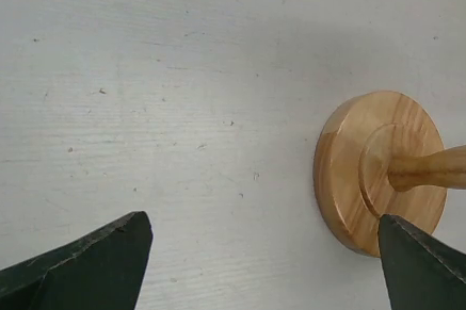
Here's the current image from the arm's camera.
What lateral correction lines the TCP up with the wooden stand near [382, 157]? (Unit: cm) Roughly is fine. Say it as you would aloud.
Right ten centimetres
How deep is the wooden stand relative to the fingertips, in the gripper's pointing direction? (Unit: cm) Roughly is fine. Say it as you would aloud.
Sixteen centimetres
